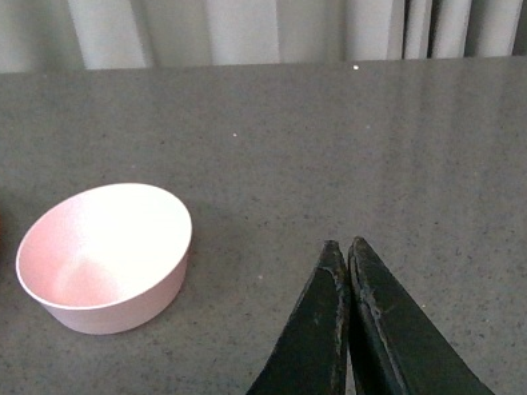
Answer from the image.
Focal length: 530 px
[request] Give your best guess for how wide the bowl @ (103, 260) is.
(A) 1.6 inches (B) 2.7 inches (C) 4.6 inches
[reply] (C) 4.6 inches
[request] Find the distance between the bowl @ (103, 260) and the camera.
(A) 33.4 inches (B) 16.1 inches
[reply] (B) 16.1 inches
